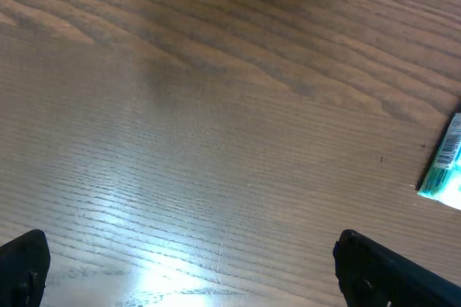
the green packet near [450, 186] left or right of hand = right
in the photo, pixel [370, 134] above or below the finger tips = above
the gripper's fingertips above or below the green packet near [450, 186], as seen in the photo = below
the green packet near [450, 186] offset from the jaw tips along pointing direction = 5 in
